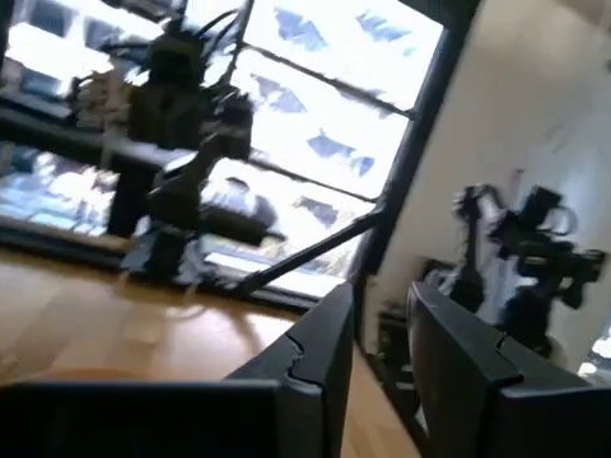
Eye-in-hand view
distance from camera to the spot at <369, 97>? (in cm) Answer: approximately 283.7 cm
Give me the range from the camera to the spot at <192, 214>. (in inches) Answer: approximately 27.4 in
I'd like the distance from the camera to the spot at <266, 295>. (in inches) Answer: approximately 29.7 in
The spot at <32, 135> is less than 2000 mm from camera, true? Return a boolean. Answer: true
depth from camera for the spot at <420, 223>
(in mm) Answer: approximately 2610 mm
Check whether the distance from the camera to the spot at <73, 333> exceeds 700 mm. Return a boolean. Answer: false
